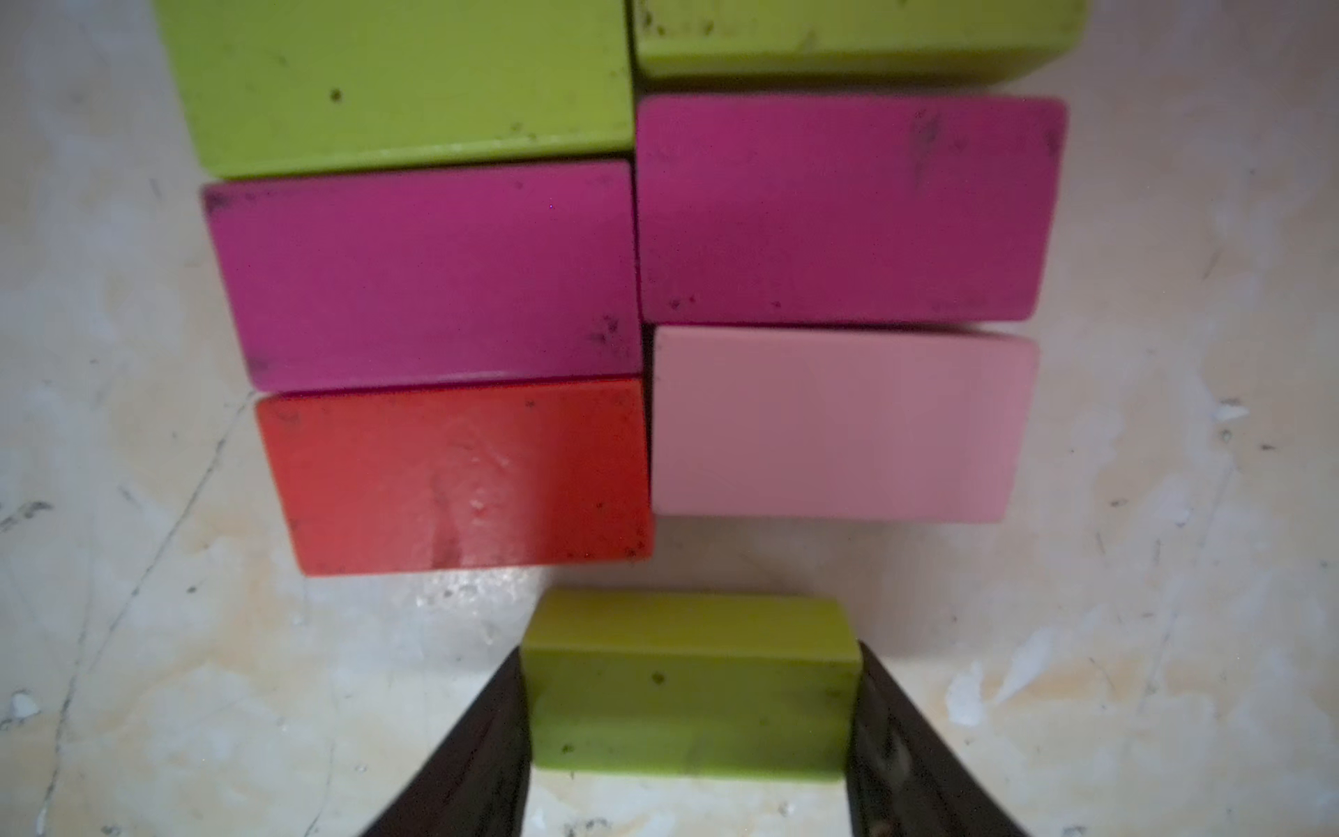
Q: how wide the red block at [456, 478] is (mm)? Leave out the unit.
A: 30
Q: Distance between the lime green block at [687, 688] and the red block at [456, 478] please
Answer in mm. Leave out the unit.
A: 54
Q: What's the span of the red block at [456, 478] along its longest direction (mm)? Leave out the unit.
A: 61
